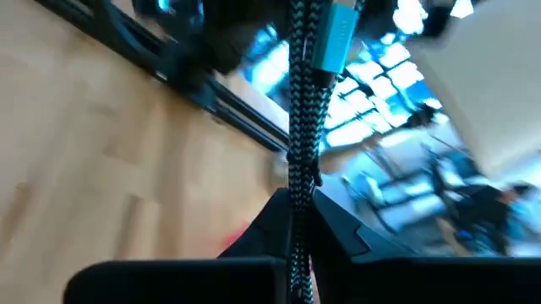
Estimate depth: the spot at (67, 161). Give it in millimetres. About 305 millimeters
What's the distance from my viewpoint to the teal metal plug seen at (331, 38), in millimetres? About 79 millimeters
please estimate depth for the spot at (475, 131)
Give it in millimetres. About 382 millimeters
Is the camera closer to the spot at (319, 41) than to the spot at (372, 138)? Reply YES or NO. YES
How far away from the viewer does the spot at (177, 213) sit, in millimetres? About 389 millimeters
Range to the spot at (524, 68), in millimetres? About 362 millimeters
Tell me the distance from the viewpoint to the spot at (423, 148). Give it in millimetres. About 3269 millimeters
